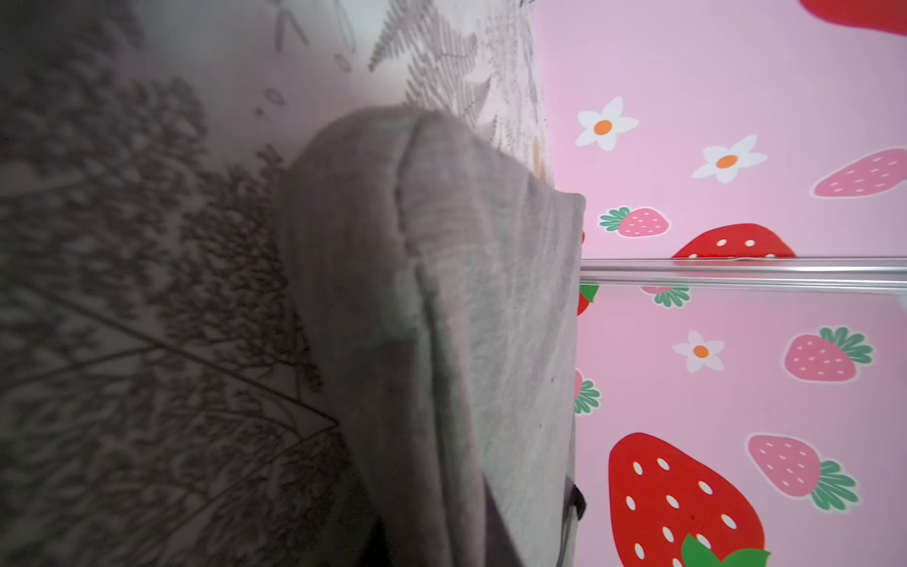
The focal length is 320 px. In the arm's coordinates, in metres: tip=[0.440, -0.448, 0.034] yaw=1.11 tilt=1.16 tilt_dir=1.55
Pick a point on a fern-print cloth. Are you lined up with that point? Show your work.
Fern-print cloth: pixel (175, 455)
Going straight down, the gripper lands at: (410, 461)
Error right in the picture ≈ -0.059 m
Error up in the picture ≈ 0.031 m
Picture right, in the arm's axes = (cos(yaw), sin(yaw)) = (cos(1.11), sin(1.11)) = (0.445, 0.896)
Picture up, in the arm's axes = (-sin(yaw), cos(yaw)) = (-0.896, 0.445)
Move = error right * picture right + error up * picture up = -0.059 * (0.445, 0.896) + 0.031 * (-0.896, 0.445) = (-0.054, -0.039) m
New position = tip + move = (0.440, -0.448) + (-0.054, -0.039) = (0.386, -0.487) m
Distance to move = sqrt((-0.054)^2 + (-0.039)^2) = 0.067 m
Lined up (within 0.02 m)? 0.067 >= 0.02, so no
